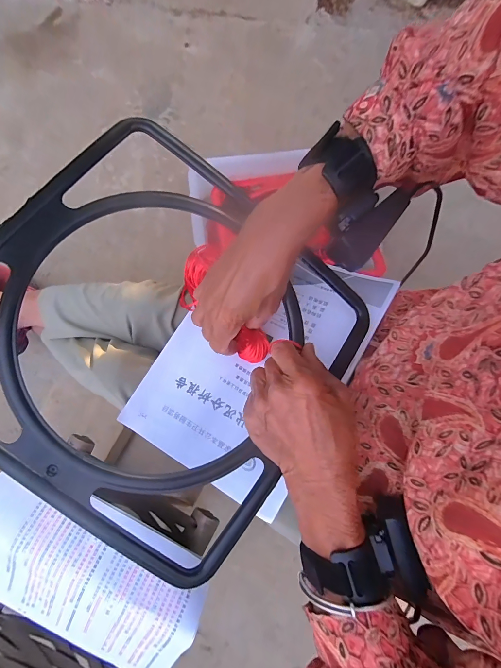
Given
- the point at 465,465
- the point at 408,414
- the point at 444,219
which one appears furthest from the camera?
the point at 444,219

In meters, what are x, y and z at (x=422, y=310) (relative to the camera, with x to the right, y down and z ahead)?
(0.149, -0.017, 0.302)

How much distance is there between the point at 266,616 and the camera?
2.070 feet

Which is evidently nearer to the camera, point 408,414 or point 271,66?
point 408,414

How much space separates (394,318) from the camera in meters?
0.371

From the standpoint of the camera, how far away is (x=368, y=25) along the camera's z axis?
41.69 inches

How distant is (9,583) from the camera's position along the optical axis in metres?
0.321

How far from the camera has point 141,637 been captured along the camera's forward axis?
306mm

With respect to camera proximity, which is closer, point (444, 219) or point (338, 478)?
point (338, 478)

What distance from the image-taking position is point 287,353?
25.8 centimetres

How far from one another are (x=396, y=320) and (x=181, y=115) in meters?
0.892

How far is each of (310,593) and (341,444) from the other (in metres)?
0.117

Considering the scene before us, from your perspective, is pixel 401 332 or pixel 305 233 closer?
pixel 305 233

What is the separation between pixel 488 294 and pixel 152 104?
1.003 metres

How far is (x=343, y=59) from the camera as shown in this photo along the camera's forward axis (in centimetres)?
103.7

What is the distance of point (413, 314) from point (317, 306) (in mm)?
109

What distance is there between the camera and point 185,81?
0.929 metres

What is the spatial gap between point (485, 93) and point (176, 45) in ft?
3.646

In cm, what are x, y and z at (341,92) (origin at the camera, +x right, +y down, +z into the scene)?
(24.7, -70.3, 100.5)

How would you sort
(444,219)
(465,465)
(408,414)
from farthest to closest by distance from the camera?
1. (444,219)
2. (408,414)
3. (465,465)

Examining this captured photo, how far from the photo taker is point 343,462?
0.782ft

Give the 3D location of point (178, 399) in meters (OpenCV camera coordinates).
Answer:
(-0.093, 0.083, 0.349)

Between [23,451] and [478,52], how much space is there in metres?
0.413
